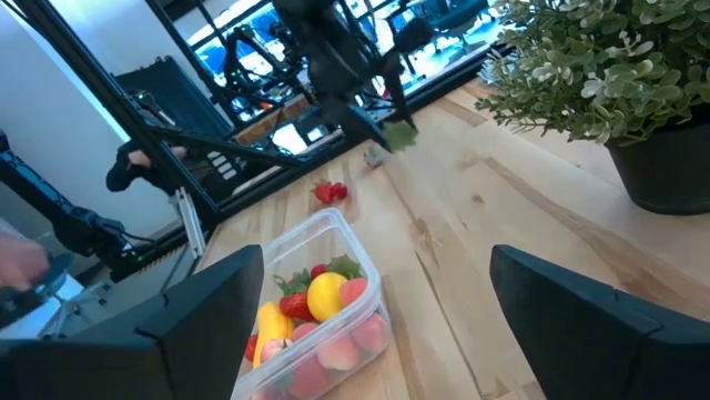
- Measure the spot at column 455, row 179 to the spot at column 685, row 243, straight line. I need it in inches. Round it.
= 9
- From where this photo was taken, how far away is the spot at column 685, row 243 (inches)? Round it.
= 9
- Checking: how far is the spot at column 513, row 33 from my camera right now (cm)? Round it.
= 23
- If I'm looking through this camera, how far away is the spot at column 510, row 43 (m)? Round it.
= 0.23
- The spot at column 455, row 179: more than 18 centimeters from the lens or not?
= Yes.
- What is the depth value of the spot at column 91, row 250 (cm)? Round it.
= 78
